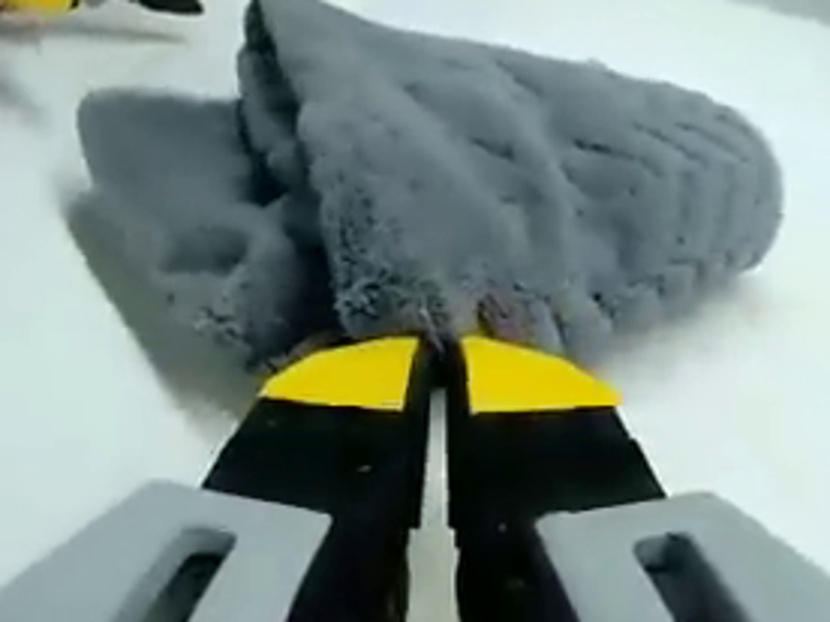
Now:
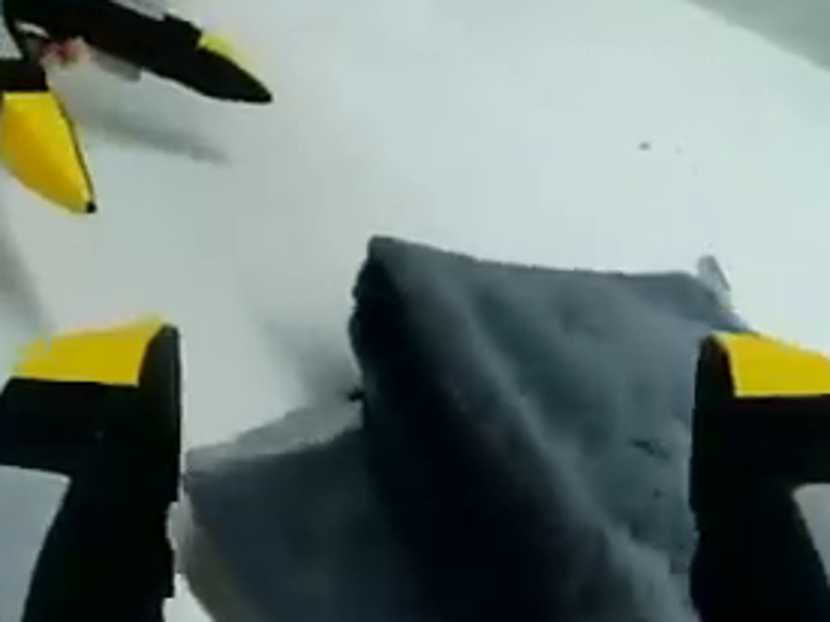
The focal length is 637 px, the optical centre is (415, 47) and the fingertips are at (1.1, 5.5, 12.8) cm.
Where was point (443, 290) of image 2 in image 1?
[318, 20]
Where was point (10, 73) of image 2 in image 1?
out of view
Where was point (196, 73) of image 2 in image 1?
out of view
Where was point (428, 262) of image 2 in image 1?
[307, 5]
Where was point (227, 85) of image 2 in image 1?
[169, 0]
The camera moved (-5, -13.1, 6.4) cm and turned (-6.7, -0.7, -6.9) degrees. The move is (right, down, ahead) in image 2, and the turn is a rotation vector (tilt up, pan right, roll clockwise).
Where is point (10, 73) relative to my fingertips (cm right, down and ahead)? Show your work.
Match in image 1: out of view, so can't triangulate
Depth: about 20.9 cm
Right of the camera: about -15.5 cm
Down from the camera: about 1.0 cm
From the fingertips = (right, down, depth) - fingertips = (-15.5, 1.0, 20.9) - (1.1, 5.5, 12.8) = (-16.6, -4.5, 8.1) cm
If I closed now, would that point be between the fingertips? no
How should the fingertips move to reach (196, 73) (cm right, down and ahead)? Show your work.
Match in image 1: out of view, so can't triangulate
Depth: about 32.2 cm
Right of the camera: about -11.5 cm
Down from the camera: about 1.4 cm
From the fingertips = (right, down, depth) - fingertips = (-11.5, 1.4, 32.2) - (1.1, 5.5, 12.8) = (-12.6, -4.1, 19.4) cm
If I closed now, would that point be between the fingertips? no
